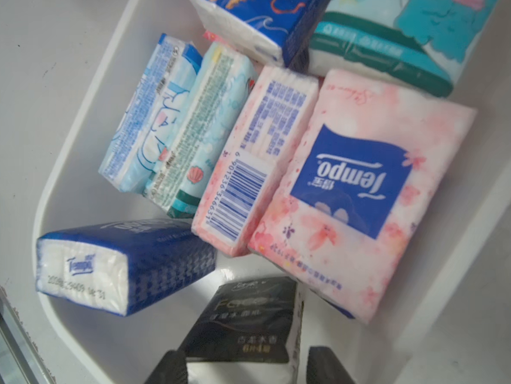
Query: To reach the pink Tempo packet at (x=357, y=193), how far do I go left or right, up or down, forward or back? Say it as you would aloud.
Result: right by four centimetres, up by four centimetres and forward by two centimetres
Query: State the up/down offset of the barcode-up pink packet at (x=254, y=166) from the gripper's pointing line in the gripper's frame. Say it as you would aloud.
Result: up by five centimetres
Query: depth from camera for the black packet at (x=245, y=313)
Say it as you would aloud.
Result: thirteen centimetres
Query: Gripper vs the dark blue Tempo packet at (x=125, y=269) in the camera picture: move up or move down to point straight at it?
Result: up
